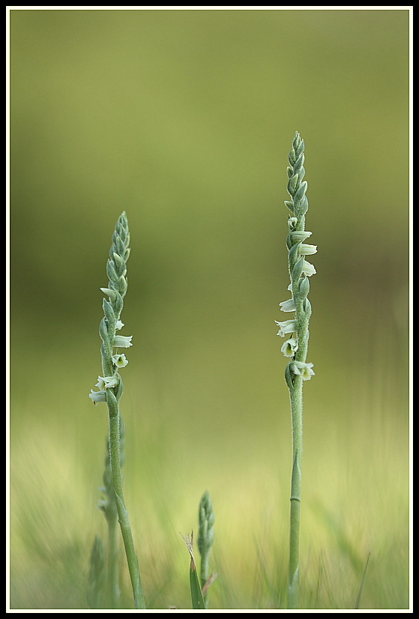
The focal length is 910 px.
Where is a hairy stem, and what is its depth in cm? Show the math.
Position in the image: (124, 511)
Endpoints: (110, 406), (139, 608)
Apparent span = sqrt((139 - 110)^2 + (608 - 406)^2) = 204 px
True span: about 5.4 cm
Distance = focal length * true span / apparent span = 910 * 5.4 / 204 = 24.1 cm
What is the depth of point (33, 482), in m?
0.34
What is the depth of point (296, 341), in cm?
25.9
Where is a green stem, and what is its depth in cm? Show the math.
Position in the image: (294, 495)
Endpoints: (292, 608), (297, 376)
Apparent span = sqrt((297 - 292)^2 + (608 - 376)^2) = 232 px
True span: about 6.3 cm
Distance = focal length * true span / apparent span = 910 * 6.3 / 232 = 24.7 cm
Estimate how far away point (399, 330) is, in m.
0.34
